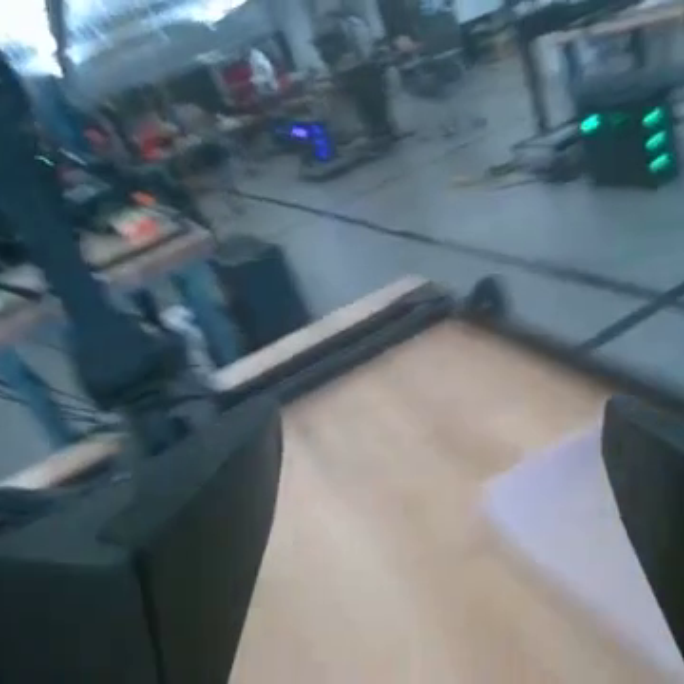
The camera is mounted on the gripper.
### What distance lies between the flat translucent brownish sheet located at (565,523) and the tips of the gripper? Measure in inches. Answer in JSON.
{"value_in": 13.2}

